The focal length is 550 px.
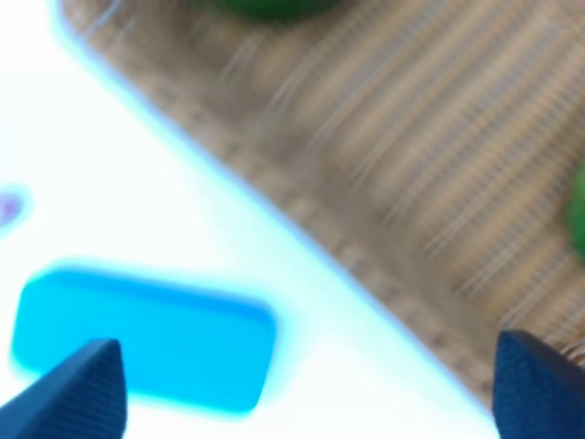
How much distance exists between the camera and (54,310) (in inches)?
9.95

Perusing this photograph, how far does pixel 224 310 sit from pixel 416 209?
0.347 ft

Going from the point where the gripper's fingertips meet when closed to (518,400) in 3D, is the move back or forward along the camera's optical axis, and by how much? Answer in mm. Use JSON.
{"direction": "back", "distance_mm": 29}

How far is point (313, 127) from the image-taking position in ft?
0.857

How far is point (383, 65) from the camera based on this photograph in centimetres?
26.1

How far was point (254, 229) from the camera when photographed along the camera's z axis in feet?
0.893

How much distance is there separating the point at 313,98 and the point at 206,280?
102 millimetres

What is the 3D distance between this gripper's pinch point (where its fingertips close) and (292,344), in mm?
166

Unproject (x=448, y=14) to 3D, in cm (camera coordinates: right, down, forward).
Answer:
(7.3, -9.9, 26.1)

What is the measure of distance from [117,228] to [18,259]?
0.154 feet

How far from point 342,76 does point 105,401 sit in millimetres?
202

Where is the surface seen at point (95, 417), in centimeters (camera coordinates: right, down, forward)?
(-3.1, 3.0, 8.7)

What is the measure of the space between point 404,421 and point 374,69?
0.602 ft

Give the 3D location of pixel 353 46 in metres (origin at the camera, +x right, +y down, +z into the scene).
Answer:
(0.028, -0.083, 0.259)

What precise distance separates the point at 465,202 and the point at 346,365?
0.103 metres

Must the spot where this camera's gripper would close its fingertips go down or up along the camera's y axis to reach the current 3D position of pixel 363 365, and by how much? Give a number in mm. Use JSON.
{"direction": "down", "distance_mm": 43}

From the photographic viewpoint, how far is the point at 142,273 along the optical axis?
0.265 m

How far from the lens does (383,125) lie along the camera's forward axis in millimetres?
265

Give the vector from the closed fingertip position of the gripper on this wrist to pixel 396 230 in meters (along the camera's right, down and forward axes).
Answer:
(0.046, -0.028, 0.149)

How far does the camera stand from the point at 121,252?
264 mm

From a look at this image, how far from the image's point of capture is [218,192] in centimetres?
26.8

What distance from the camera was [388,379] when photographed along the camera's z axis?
29.3 centimetres
